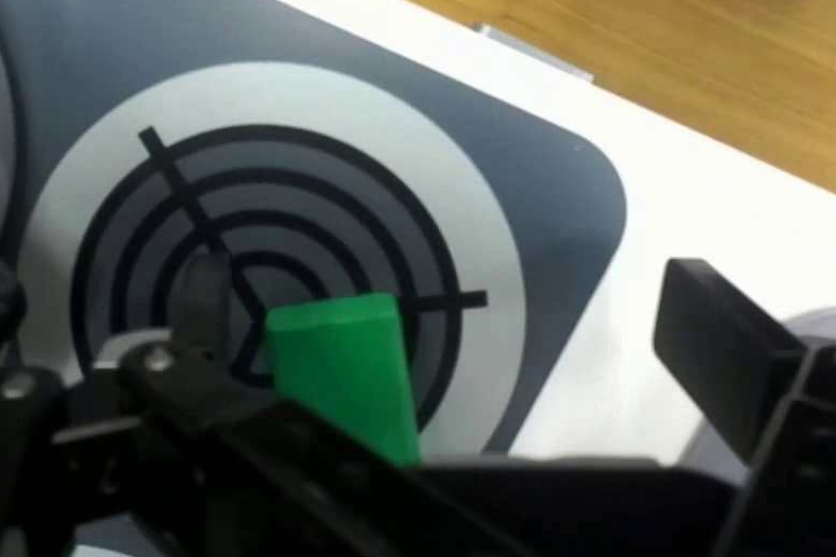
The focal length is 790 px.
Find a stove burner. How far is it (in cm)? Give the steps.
Position in the image: (284, 167)
Endpoints: (85, 232), (487, 297)
Size in the image = √((487 − 85)² + (297 − 232)²) = 407 px
Actual size ≈ 9.4 cm
Depth = focal length × actual size / size in the image = 790 × 9.4 / 407 = 18.2 cm
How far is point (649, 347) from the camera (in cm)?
18.1
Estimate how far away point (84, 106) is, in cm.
17.9
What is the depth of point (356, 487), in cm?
8.4
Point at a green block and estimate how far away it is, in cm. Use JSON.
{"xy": [337, 353], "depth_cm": 16.7}
